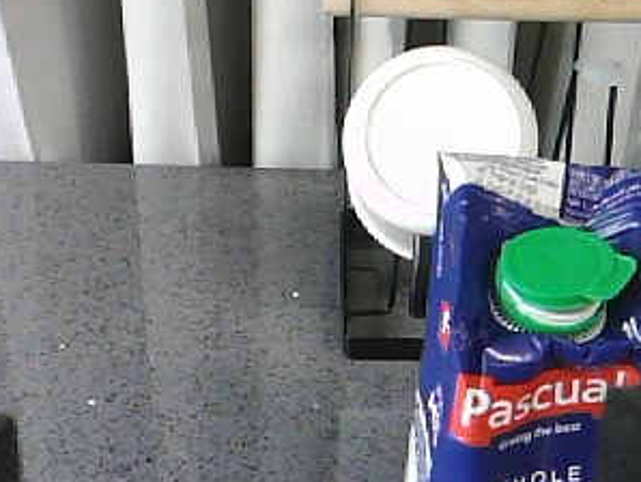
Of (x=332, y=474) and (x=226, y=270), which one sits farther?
(x=226, y=270)

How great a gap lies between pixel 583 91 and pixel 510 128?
5.0 cm

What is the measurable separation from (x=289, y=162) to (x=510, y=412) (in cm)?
45.4

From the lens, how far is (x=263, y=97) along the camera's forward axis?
69.4cm

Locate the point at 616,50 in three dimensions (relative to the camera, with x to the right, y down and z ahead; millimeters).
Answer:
(170, -110, 603)

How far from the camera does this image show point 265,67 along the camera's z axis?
67.9cm

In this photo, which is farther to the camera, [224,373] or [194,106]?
[194,106]

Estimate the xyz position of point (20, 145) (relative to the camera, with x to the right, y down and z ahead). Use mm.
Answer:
(-201, -64, 710)

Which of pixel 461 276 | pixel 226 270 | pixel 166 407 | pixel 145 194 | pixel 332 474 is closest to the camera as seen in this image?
pixel 461 276

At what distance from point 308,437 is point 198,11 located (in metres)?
0.30

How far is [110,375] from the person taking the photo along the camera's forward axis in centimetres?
53.6

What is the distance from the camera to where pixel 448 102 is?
462 mm

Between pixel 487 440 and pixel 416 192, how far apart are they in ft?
0.63

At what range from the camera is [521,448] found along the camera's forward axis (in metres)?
0.29

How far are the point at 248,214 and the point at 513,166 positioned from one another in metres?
0.37

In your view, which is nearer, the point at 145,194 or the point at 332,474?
the point at 332,474

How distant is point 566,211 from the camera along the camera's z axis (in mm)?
306

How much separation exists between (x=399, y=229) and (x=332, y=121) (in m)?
0.24

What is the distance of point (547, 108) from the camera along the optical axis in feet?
2.19

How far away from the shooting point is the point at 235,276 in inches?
23.94

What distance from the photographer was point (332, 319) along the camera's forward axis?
1.885 ft

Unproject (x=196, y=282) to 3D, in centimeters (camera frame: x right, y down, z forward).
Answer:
(-7.0, 2.4, 60.2)

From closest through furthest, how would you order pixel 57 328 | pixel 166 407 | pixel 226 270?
pixel 166 407
pixel 57 328
pixel 226 270
